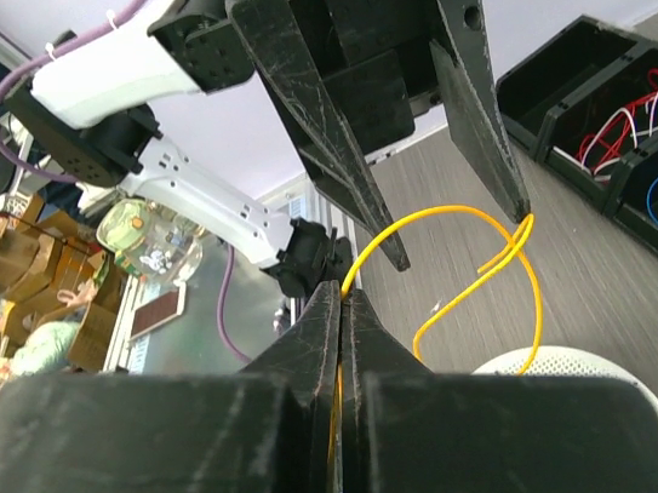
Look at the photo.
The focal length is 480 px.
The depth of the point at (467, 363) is 21.0 inches.
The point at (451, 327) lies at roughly 22.4 inches from the camera.
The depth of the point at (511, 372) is 16.9 inches.
